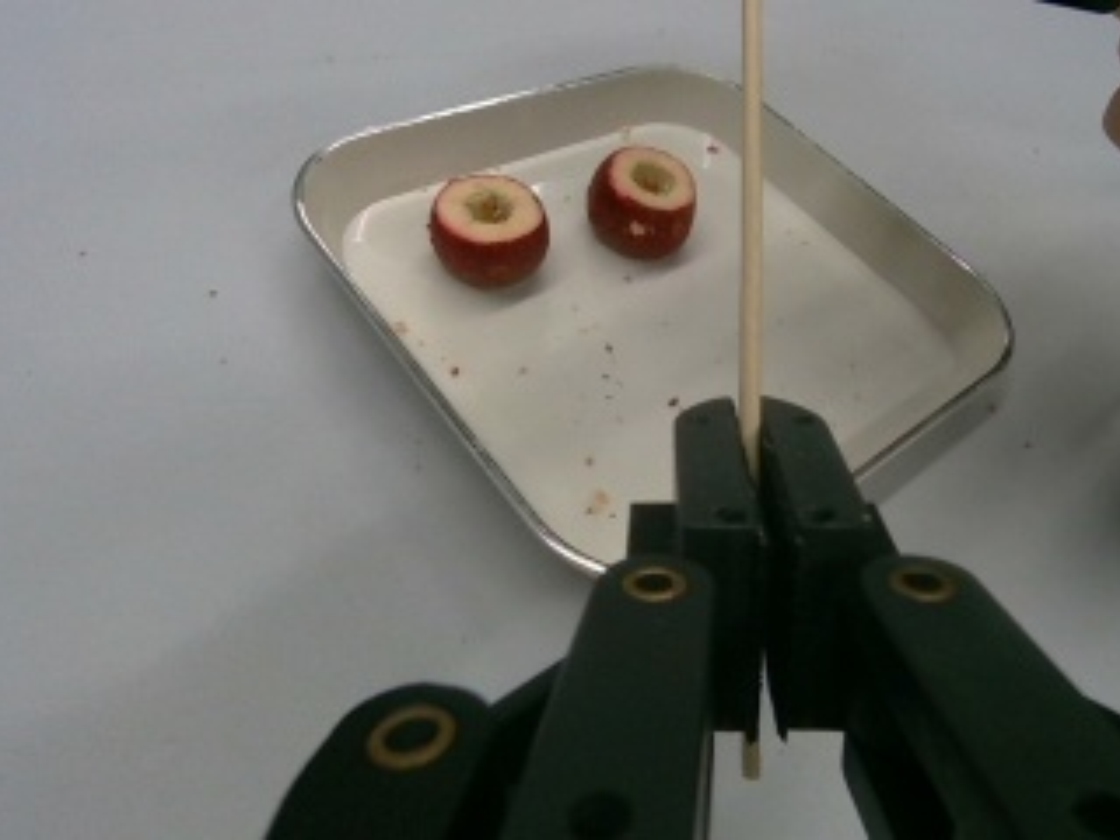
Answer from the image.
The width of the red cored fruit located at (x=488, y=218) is 0.028m.
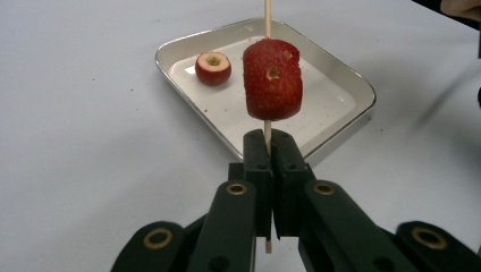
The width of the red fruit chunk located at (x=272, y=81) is 0.020m.
